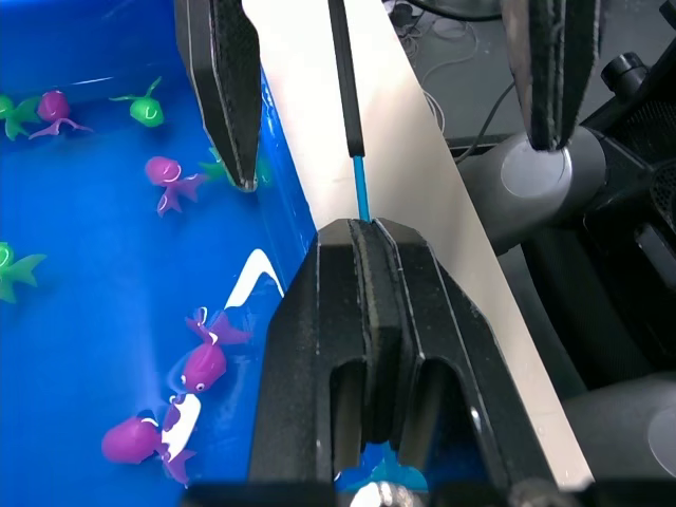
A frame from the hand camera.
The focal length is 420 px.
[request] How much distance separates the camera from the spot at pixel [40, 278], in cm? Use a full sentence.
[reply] Relative to the camera, the spot at pixel [40, 278] sits at a depth of 20.2 centimeters.
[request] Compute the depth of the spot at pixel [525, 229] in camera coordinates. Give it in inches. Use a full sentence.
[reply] Looking through the camera, the spot at pixel [525, 229] is about 15.7 inches away.
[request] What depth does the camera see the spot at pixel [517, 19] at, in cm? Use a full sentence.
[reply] The spot at pixel [517, 19] has a depth from the camera of 8.7 centimeters.
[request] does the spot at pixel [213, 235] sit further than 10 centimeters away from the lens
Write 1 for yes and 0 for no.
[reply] 1
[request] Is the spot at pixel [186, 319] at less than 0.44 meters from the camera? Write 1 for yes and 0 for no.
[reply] 1
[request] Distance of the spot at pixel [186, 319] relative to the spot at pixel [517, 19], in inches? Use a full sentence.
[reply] Measured point to point, the spot at pixel [517, 19] and the spot at pixel [186, 319] are 6.7 inches apart.
